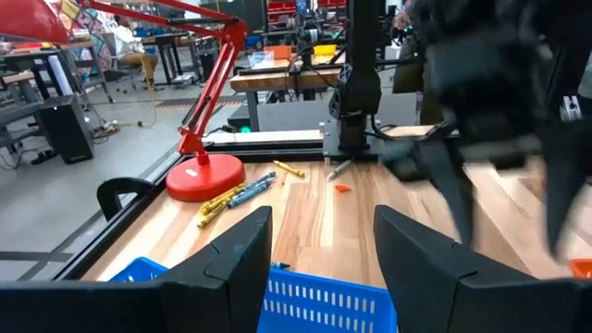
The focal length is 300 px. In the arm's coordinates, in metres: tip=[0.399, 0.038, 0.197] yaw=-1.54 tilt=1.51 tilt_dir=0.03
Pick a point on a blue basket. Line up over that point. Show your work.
Blue basket: pixel (313, 304)
Where the gripper would land: below the picture
Error right in the picture ~ -0.011 m
Error up in the picture ~ 0.117 m
Picture right, in the arm's axes = (cos(yaw), sin(yaw)) = (cos(-1.54), sin(-1.54)) = (0.031, -1.000)
Picture up, in the arm's axes = (-sin(yaw), cos(yaw)) = (1.000, 0.031)
Move = error right * picture right + error up * picture up = -0.011 * (0.031, -1.000) + 0.117 * (1.000, 0.031) = (0.117, 0.015) m
Target = tip + move = (0.399, 0.038) + (0.117, 0.015) = (0.516, 0.053) m
Distance to move = sqrt(0.117**2 + 0.015**2) = 0.118 m
Lined up before the move (within 0.02 m)? 0.118 >= 0.02, so no
